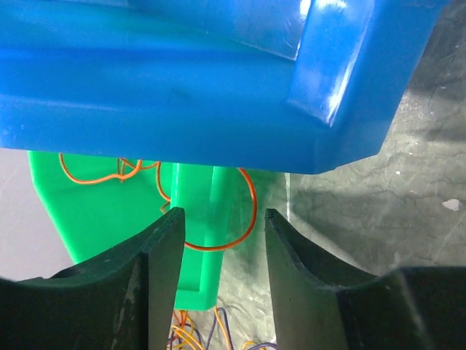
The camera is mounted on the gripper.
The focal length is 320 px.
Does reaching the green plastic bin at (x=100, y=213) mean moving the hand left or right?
Left
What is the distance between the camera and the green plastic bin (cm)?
~22.7 cm
